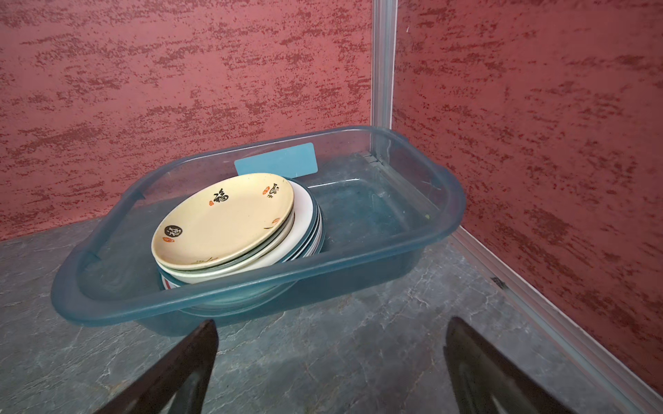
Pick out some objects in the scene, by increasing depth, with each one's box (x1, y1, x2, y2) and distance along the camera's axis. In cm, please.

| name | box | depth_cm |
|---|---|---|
| ceramic plate | [157, 211, 296, 283] | 20.4 |
| ceramic plate | [152, 173, 294, 270] | 27.5 |
| ceramic plate | [164, 182, 319, 283] | 27.5 |

